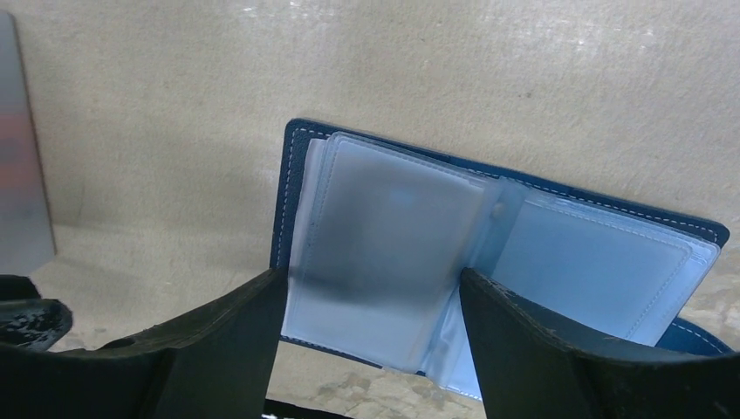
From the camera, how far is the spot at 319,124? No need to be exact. 5 inches
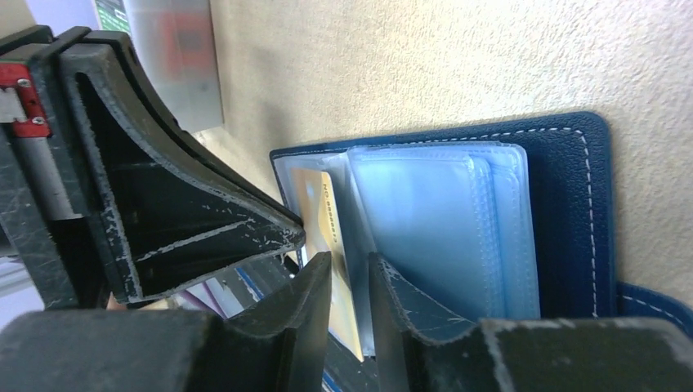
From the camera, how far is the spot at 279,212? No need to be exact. 7 inches
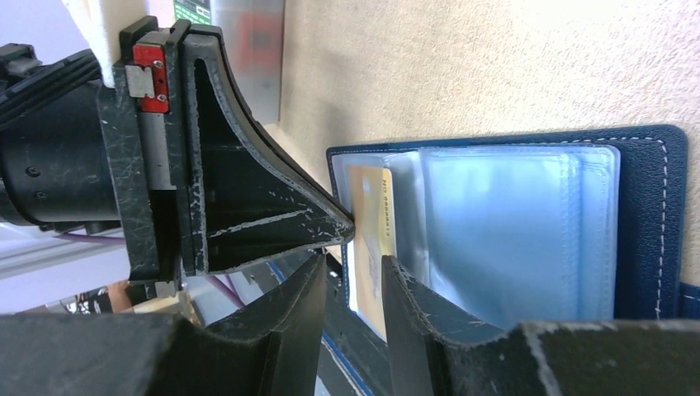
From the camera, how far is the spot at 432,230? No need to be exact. 6 inches
